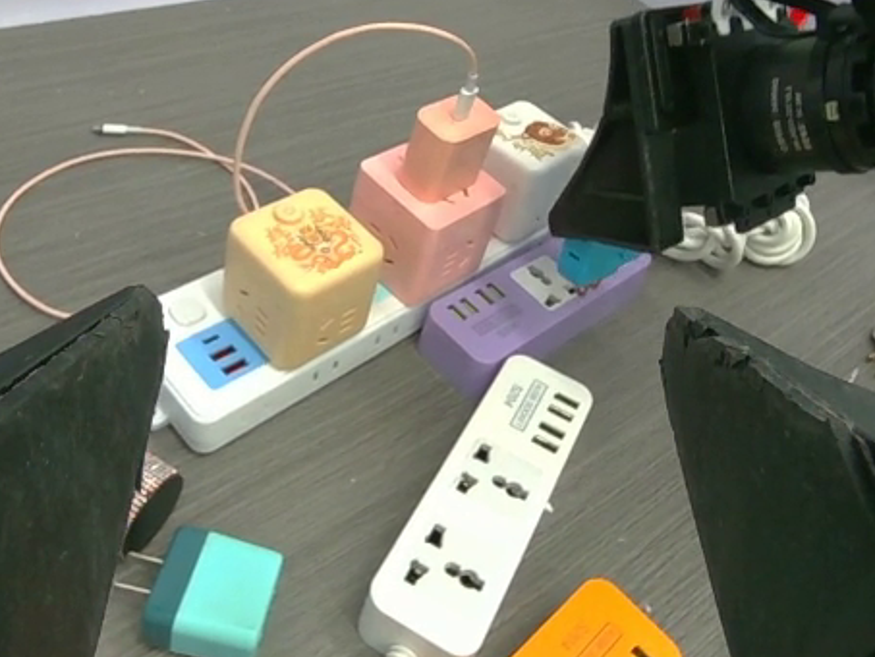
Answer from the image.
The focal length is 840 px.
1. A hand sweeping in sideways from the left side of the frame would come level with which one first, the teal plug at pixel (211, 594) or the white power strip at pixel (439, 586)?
The teal plug
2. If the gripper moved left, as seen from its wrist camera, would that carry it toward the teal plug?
Yes
